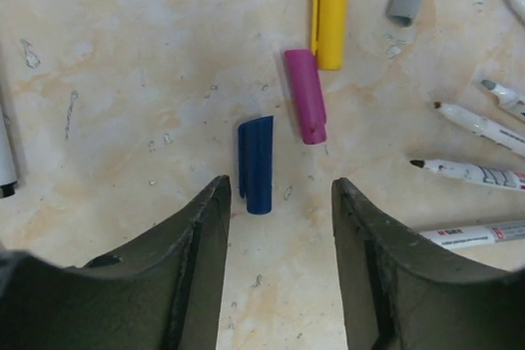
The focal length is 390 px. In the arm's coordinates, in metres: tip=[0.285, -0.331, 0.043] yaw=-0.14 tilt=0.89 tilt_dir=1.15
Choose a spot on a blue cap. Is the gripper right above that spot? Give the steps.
Blue cap: at (257, 132)
Spot straight below the gripper: (270, 182)
Offset right in the picture ≈ -0.007 m
Offset up in the picture ≈ 0.021 m
Picture right, in the arm's axes = (cos(yaw), sin(yaw)) = (cos(-0.14), sin(-0.14)) = (0.990, -0.140)
Picture up, in the arm's axes = (-sin(yaw), cos(yaw)) = (0.140, 0.990)
Move = offset right × picture right + offset up × picture up = -0.007 × (0.990, -0.140) + 0.021 × (0.140, 0.990) = (-0.004, 0.022) m
New position = tip + move = (0.285, -0.331) + (-0.004, 0.022) = (0.281, -0.309) m
Distance to move = √((-0.004)² + 0.022²) = 0.022 m
Lined up (within 0.02 m)? 0.022 ≥ 0.02, so no
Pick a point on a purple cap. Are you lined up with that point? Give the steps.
Purple cap: at (300, 62)
Spot straight below the gripper: (270, 182)
Offset right in the picture ≈ 0.012 m
Offset up in the picture ≈ 0.050 m
Picture right, in the arm's axes = (cos(yaw), sin(yaw)) = (cos(-0.14), sin(-0.14)) = (0.990, -0.140)
Picture up, in the arm's axes = (-sin(yaw), cos(yaw)) = (0.140, 0.990)
Move = offset right × picture right + offset up × picture up = 0.012 × (0.990, -0.140) + 0.050 × (0.140, 0.990) = (0.019, 0.048) m
New position = tip + move = (0.285, -0.331) + (0.019, 0.048) = (0.304, -0.283) m
Distance to move = √(0.019² + 0.048²) = 0.052 m
Lined up (within 0.02 m)? 0.052 ≥ 0.02, so no
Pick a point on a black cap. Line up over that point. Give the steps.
Black cap: at (3, 191)
Spot straight below the gripper: (270, 182)
Offset right in the picture ≈ -0.098 m
Offset up in the picture ≈ 0.001 m
Picture right, in the arm's axes = (cos(yaw), sin(yaw)) = (cos(-0.14), sin(-0.14)) = (0.990, -0.140)
Picture up, in the arm's axes = (-sin(yaw), cos(yaw)) = (0.140, 0.990)
Move = offset right × picture right + offset up × picture up = -0.098 × (0.990, -0.140) + 0.001 × (0.140, 0.990) = (-0.097, 0.015) m
New position = tip + move = (0.285, -0.331) + (-0.097, 0.015) = (0.188, -0.316) m
Distance to move = √((-0.097)² + 0.015²) = 0.098 m
Lined up before moving (within 0.02 m)? 0.098 ≥ 0.02, so no
